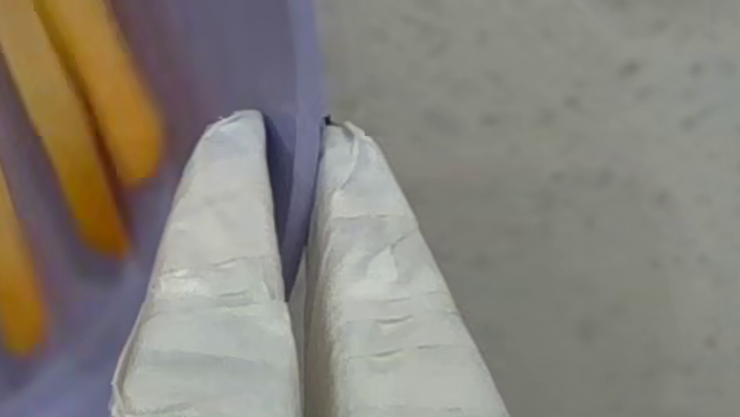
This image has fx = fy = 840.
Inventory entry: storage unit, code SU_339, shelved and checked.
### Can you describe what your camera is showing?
Two pale, wrapped gripper fingers are on either side of the edge of a purple object with yellow-orange stick shapes on it, over a speckled grey surface.

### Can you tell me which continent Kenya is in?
Kenya is in Africa.

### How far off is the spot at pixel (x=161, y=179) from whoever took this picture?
about 5.6 in

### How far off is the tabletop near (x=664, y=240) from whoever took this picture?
about 6.6 in

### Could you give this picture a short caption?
Gripper at a purple object's edge

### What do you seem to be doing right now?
I seem to be gripping the edge of a purple object, or about to.

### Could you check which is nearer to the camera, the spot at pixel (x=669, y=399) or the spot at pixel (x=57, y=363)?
the spot at pixel (x=57, y=363)

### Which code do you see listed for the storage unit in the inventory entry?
SU_339

